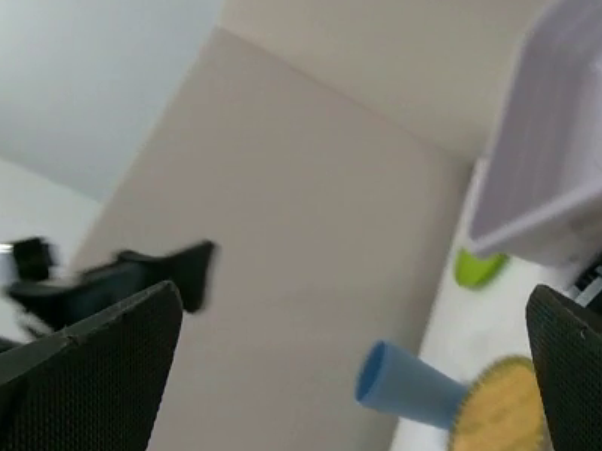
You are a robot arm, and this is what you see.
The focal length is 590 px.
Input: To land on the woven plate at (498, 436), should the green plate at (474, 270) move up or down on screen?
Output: Down
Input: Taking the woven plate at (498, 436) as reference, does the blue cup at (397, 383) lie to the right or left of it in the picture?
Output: Left
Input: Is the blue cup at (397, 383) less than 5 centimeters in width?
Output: No
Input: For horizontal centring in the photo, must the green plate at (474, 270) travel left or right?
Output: Left
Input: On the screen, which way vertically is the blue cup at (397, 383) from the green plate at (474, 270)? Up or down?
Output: Down
